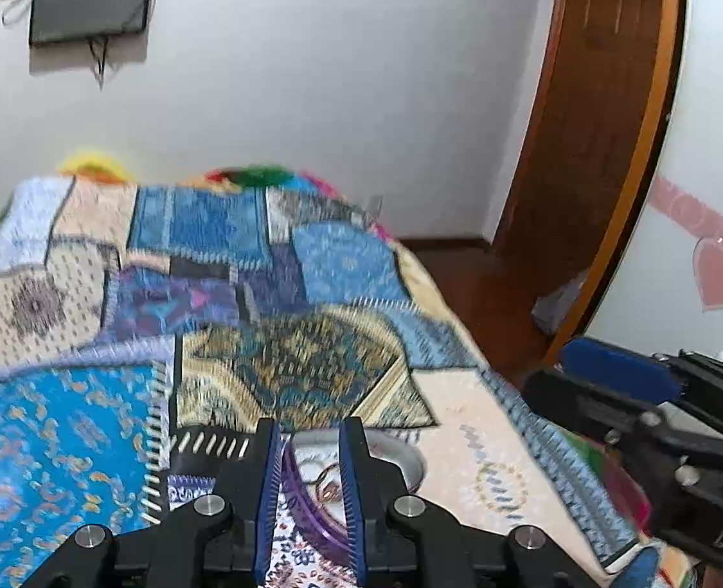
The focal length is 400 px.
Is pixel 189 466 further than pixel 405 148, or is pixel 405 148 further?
pixel 405 148

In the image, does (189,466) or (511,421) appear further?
(511,421)

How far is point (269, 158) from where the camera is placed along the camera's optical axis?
1462mm

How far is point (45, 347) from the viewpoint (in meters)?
0.385

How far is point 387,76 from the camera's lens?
1493 millimetres

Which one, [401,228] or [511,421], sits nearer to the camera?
[511,421]

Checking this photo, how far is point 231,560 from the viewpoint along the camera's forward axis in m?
0.062

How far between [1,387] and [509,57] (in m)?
2.274

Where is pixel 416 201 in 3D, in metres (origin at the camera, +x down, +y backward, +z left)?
(-0.475, -1.975, -0.288)

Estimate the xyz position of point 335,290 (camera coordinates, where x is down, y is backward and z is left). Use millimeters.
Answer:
(-6, -668, 43)

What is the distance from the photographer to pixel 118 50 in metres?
0.930

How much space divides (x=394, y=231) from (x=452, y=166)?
0.471 meters

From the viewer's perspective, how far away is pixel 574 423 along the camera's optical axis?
12.1 cm

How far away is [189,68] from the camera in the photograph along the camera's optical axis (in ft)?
3.620

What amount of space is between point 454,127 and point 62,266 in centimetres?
180.9

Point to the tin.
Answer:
(401, 462)

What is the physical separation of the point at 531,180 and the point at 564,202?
260 mm

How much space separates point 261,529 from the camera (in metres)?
0.072
